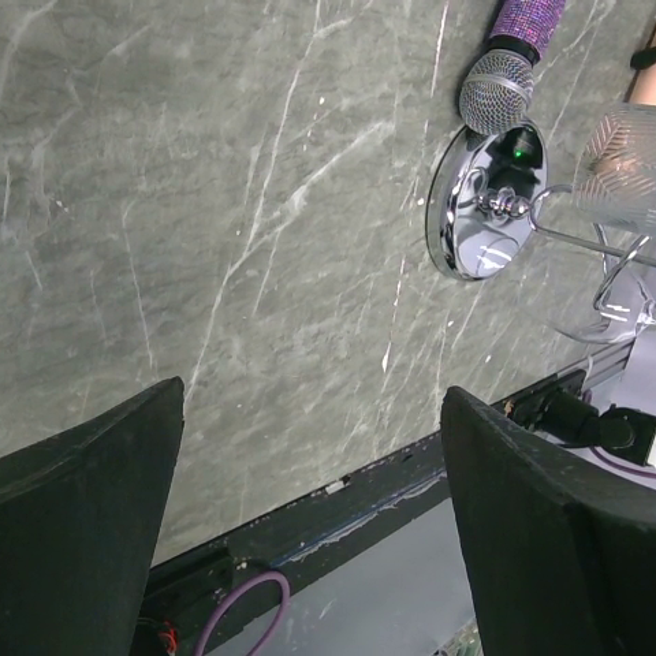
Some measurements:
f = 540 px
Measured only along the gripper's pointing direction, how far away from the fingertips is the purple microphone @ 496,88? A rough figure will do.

around 29 centimetres

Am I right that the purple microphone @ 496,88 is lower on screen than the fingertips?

no

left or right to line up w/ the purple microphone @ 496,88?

right

